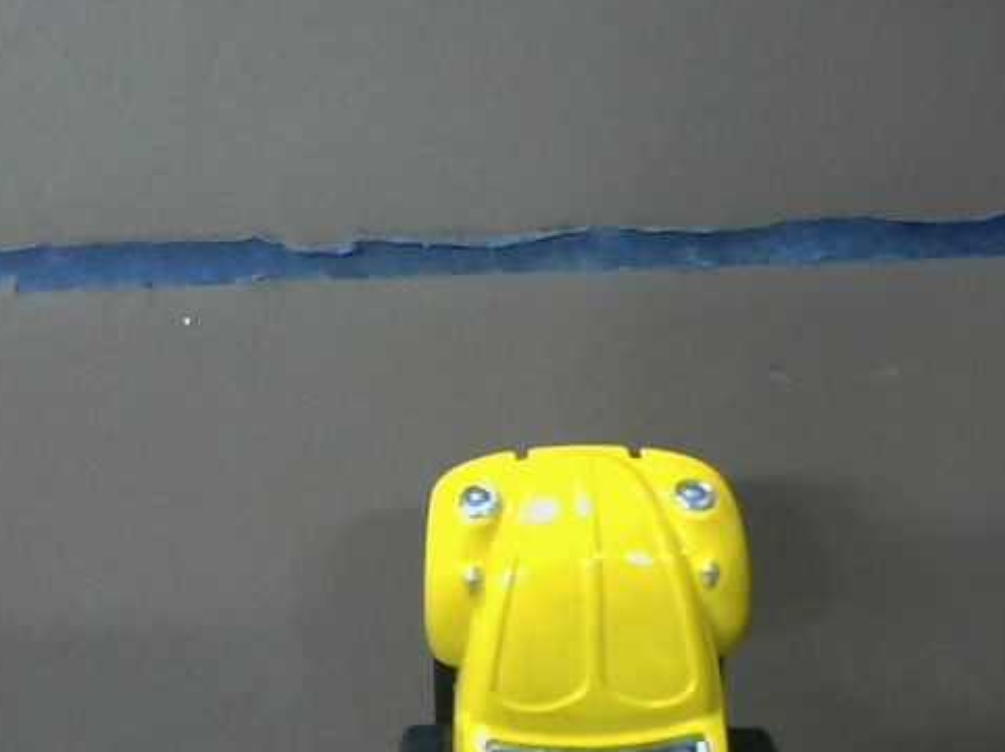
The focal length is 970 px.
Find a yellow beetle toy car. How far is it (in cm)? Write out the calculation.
Pixel: (586, 586)
Opposite edges: (424, 602), (747, 602)
Span in pixels = 747 - 424 = 323 px
Real span ≈ 4.8 cm
Depth = focal length × real span / span in pixels = 970 × 4.8 / 323 = 14.4 cm
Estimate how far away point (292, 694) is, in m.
0.204
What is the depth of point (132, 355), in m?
0.199
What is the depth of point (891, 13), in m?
0.205
